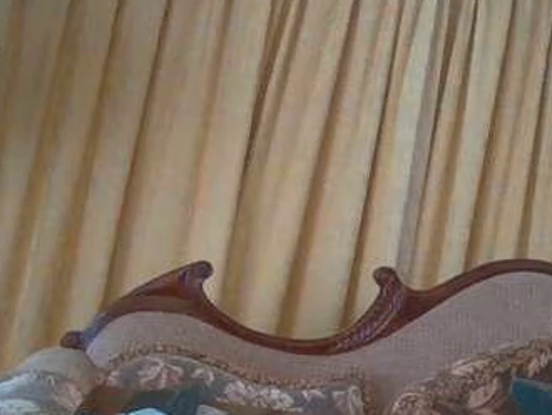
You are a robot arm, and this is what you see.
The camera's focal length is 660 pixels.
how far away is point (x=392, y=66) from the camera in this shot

2.56 m

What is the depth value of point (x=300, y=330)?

2.47 m

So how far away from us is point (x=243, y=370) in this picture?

1.76 m

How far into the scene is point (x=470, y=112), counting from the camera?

2.61 m

